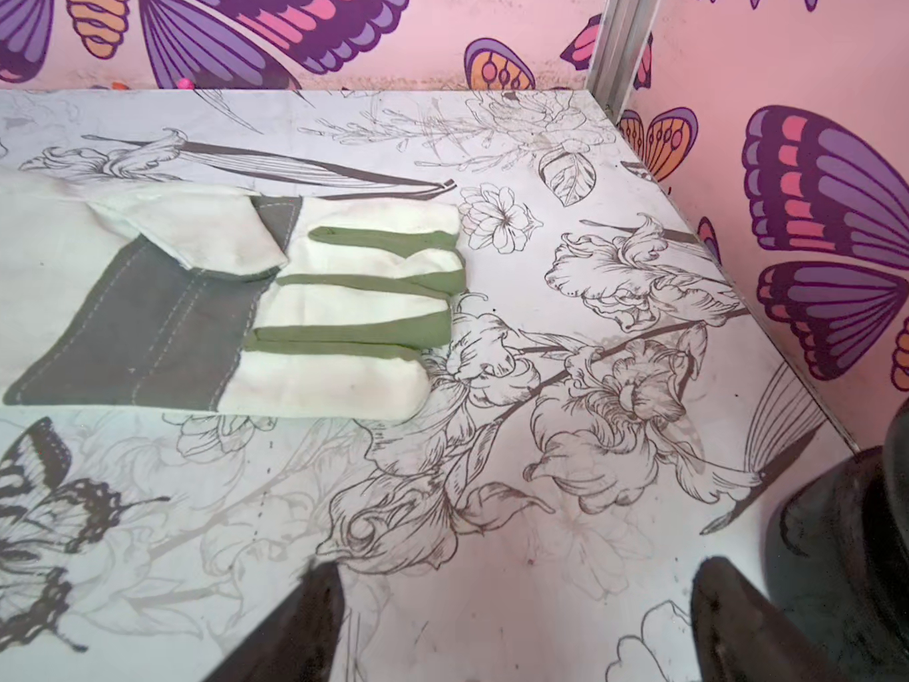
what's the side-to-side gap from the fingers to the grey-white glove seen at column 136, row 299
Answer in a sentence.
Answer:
The off-center distance of the grey-white glove seen at column 136, row 299 from the gripper centerline is 0.186 m left.
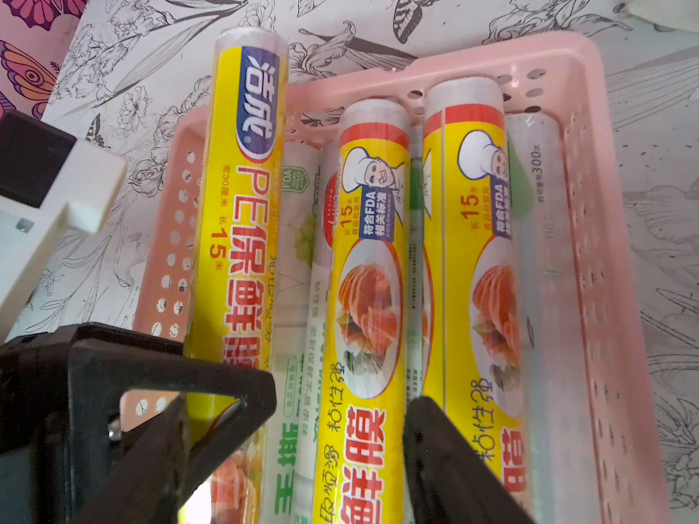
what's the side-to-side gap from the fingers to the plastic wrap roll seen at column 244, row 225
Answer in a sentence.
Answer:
The off-center distance of the plastic wrap roll seen at column 244, row 225 from the gripper centerline is 0.024 m left.
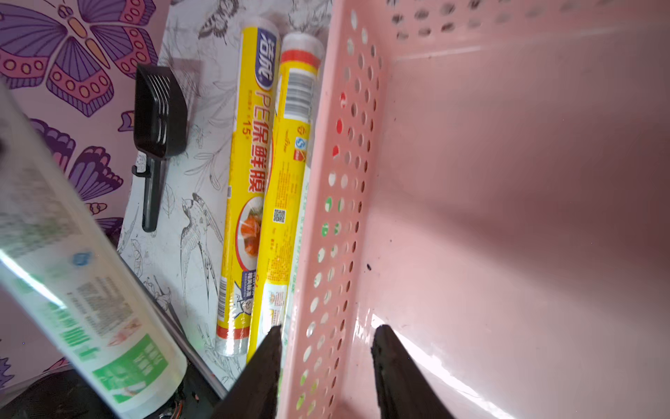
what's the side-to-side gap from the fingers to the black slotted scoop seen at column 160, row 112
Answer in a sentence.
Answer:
The off-center distance of the black slotted scoop seen at column 160, row 112 from the gripper centerline is 0.231 m left.
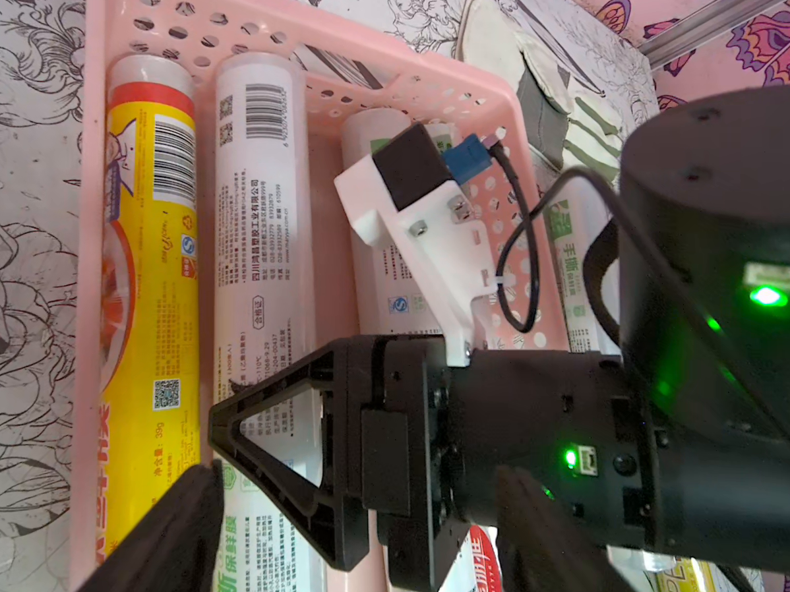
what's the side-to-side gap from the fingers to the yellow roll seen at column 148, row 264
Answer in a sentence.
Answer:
The off-center distance of the yellow roll seen at column 148, row 264 from the gripper centerline is 0.091 m left.
